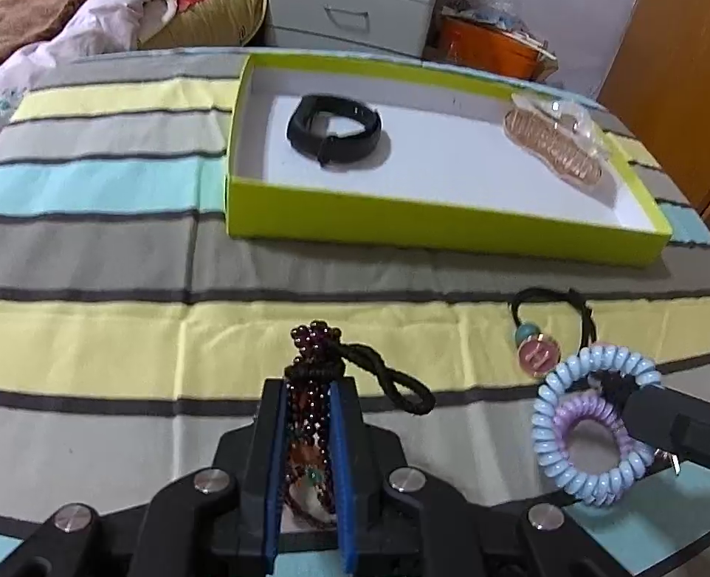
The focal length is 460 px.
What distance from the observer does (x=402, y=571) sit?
6.9 cm

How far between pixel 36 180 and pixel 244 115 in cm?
13.5

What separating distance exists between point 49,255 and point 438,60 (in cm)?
113.9

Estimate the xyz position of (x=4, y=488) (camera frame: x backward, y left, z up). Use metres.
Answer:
(-0.117, 0.125, -0.076)

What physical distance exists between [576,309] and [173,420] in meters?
0.207

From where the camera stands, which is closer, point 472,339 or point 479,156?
point 472,339

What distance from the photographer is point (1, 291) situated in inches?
6.43

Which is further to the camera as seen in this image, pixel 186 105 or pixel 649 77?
pixel 649 77

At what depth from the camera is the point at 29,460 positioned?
0.126m

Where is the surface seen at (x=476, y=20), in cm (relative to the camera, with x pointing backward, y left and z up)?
(-111.7, -37.2, 76.7)

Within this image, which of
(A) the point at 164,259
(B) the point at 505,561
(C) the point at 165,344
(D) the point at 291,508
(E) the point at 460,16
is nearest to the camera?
(B) the point at 505,561

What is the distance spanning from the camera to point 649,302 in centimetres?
24.8

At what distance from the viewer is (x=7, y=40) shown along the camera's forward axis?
1.438 feet

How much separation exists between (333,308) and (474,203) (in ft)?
0.394

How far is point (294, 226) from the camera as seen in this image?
20.8cm

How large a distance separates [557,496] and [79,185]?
0.283m

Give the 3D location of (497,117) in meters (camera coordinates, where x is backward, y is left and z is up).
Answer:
(-0.334, -0.117, 0.135)

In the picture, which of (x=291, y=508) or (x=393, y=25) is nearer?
(x=291, y=508)

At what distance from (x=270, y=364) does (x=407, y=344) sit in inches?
2.34

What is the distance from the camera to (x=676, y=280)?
26.9 cm

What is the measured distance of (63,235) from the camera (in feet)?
0.626

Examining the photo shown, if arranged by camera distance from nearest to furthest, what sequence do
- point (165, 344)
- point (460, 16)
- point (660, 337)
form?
point (165, 344) → point (660, 337) → point (460, 16)

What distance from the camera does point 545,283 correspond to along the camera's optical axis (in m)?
0.236
